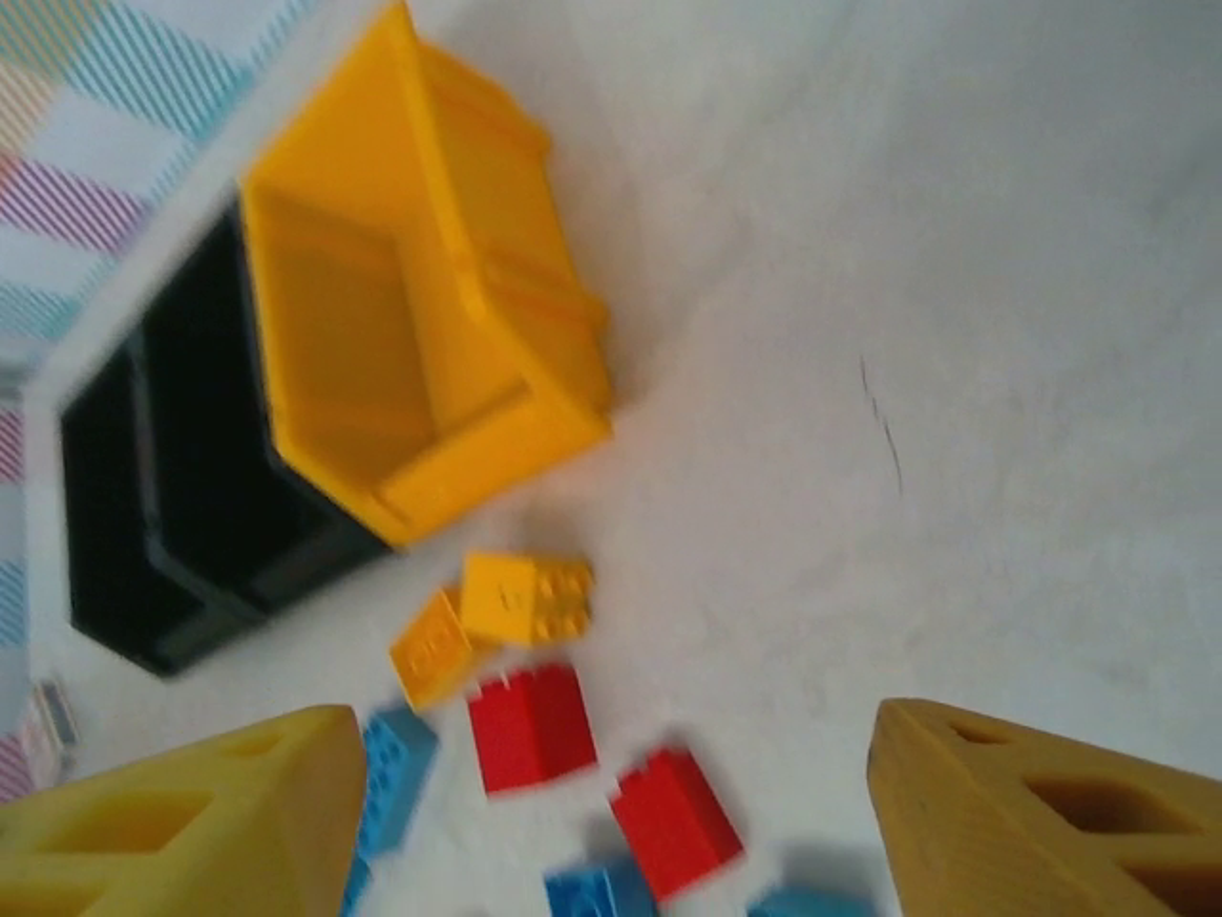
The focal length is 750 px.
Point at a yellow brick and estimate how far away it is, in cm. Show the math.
Position in the image: (524, 600)
Edge pixels: (463, 597), (587, 603)
Apparent size = sqrt((587 - 463)**2 + (603 - 597)**2) = 124 px
Actual size ~ 4.9 cm
Distance = focal length * actual size / apparent size = 750 * 4.9 / 124 = 29.6 cm
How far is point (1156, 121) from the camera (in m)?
0.194
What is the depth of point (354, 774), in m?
0.090
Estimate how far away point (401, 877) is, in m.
0.354
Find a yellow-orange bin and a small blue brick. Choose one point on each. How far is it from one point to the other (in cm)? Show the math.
Yellow-orange bin: pixel (430, 323), depth ~ 36.5 cm
Small blue brick: pixel (608, 887), depth ~ 25.5 cm
Gap in the image plane ~ 22.9 cm
Depth gap = 36.5 - 25.5 = 11.0 cm
Straight-line distance = sqrt(gap in the image plane**2 + depth gap**2) = sqrt(22.9**2 + 11.0**2) = 25.4 cm
